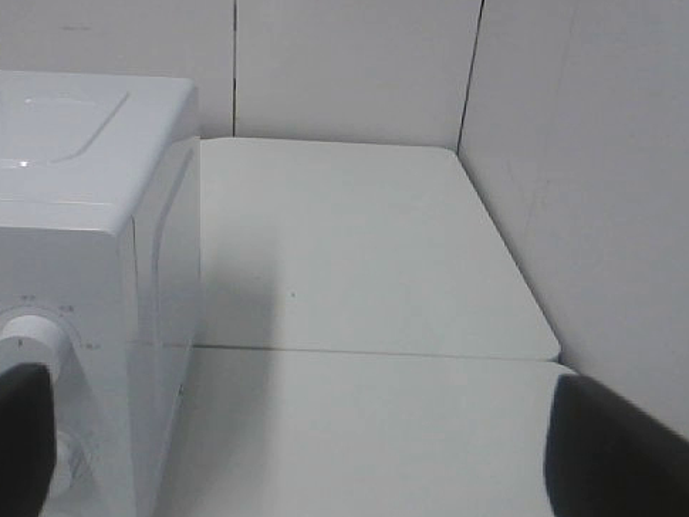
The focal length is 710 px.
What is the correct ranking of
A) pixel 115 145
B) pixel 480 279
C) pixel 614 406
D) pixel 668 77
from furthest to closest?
1. pixel 480 279
2. pixel 668 77
3. pixel 115 145
4. pixel 614 406

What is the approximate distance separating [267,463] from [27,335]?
24.3 centimetres

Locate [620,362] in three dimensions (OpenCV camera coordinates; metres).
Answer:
(0.222, 0.084, 0.593)

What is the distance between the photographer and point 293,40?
0.966 m

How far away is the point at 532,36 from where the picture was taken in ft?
2.559

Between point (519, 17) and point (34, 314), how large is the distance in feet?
2.153

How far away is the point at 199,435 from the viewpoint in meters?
0.562

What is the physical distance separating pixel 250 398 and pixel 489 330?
248 mm

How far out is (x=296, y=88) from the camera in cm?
100.2

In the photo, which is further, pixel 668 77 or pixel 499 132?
pixel 499 132

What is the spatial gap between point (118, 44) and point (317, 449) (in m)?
0.646

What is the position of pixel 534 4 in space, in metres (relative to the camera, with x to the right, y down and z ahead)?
(0.204, -0.273, 0.771)

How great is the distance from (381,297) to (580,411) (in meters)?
0.627

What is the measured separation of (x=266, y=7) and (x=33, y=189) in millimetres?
646

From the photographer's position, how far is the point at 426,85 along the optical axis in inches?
39.88

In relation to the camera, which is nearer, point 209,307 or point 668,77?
point 668,77

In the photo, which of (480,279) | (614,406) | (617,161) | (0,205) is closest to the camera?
(614,406)

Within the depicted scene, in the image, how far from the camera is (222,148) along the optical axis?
1.044 m

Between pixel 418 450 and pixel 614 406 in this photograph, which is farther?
pixel 418 450

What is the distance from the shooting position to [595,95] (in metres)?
0.631

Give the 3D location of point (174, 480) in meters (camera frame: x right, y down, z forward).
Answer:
(-0.125, 0.163, 0.523)

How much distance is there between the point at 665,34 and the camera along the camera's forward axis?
20.52 inches

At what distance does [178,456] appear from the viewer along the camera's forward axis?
1.782ft
